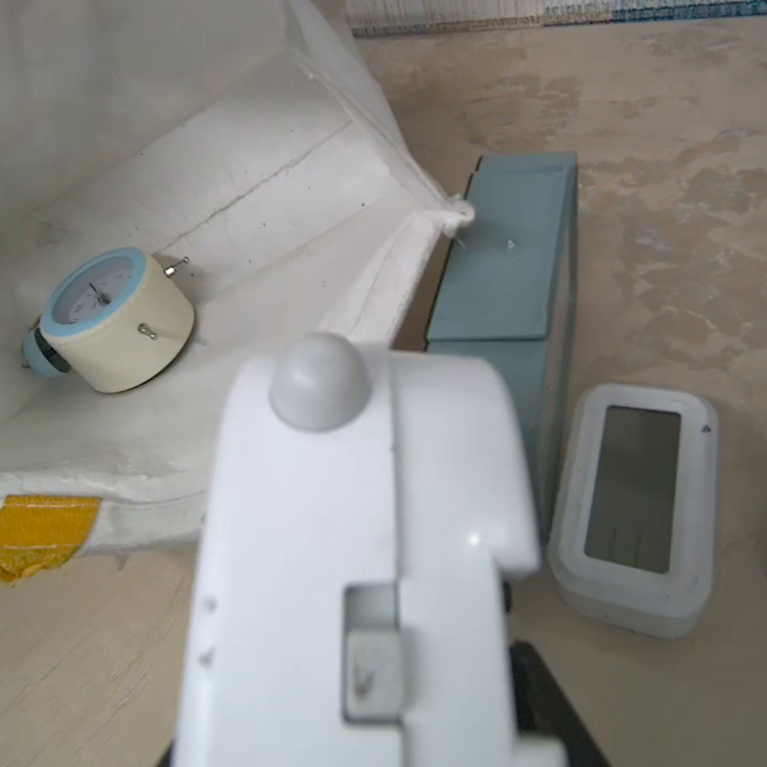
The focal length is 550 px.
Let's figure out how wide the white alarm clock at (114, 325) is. Approximately 9.1cm
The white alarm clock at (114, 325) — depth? Approximately 33.8cm
